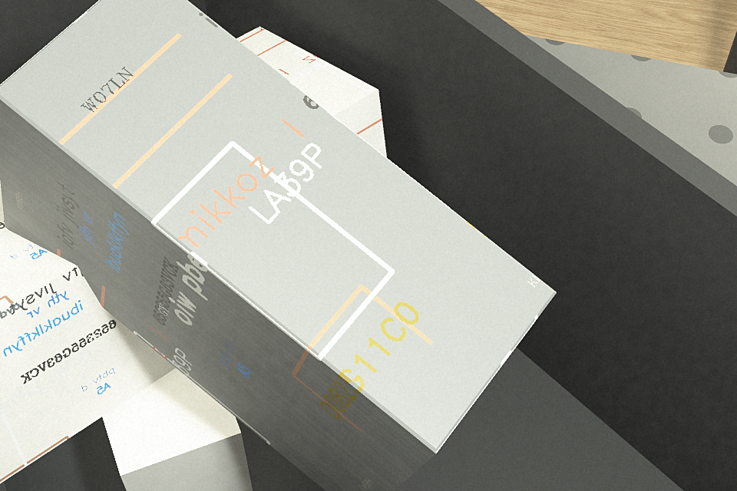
Which of point x=277, y=376 and the block at x=176, y=439 is at the greater distance from the camera?
That's the block at x=176, y=439.
Depth to point x=543, y=160, please. Use centimetres.
43.6 cm from the camera.
Which is farther away in this picture, point x=125, y=146 or point x=480, y=222?
Point x=480, y=222 is more distant.
How far does point x=661, y=356 lie from the point of view of this shot, in centimetres?
45.3 cm, roughly.
how far point x=463, y=331 from the block at x=176, y=439
Use centimetres.
About 14.7 cm.
How far from the camera would you say point x=463, y=331 is, in centimetres?
34.9 cm, roughly.
